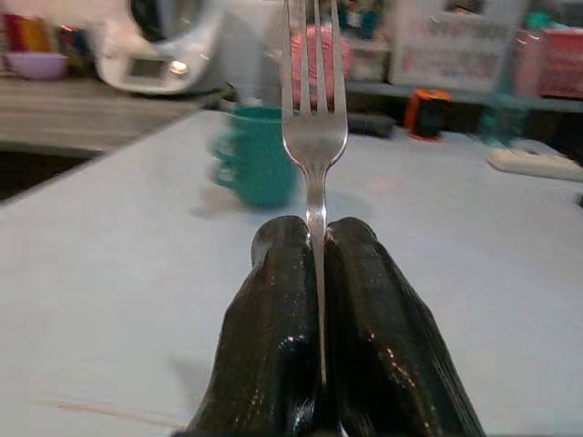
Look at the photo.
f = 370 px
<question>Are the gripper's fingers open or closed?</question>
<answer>The fingers are closed around what they are holding.</answer>
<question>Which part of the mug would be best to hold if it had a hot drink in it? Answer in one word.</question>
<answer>Handle</answer>
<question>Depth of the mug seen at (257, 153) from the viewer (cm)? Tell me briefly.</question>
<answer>Depth: 34.6 centimetres.</answer>
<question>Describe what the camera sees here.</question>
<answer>A gripper with two shiny black fingers is holding a metal fork above a white tabletop. A green mug sits on the table further back. Behind it are a white appliance, some baskets and other blurry items.</answer>
